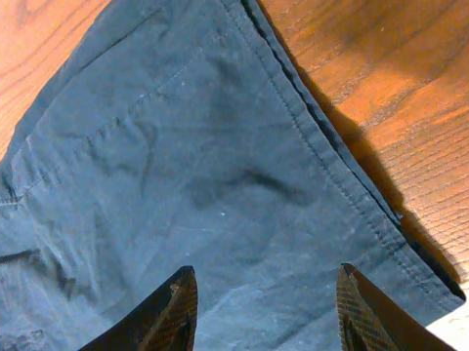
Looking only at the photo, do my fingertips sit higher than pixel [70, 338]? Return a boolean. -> True.
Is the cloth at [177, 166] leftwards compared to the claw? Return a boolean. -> True
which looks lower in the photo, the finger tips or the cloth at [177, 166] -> In the photo, the finger tips appear lower than the cloth at [177, 166].
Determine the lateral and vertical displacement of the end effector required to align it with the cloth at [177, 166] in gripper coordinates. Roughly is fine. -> Move the gripper 0.07 m left and 0.03 m down.
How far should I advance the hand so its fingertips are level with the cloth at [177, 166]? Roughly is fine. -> About 0.16 m, forward only.
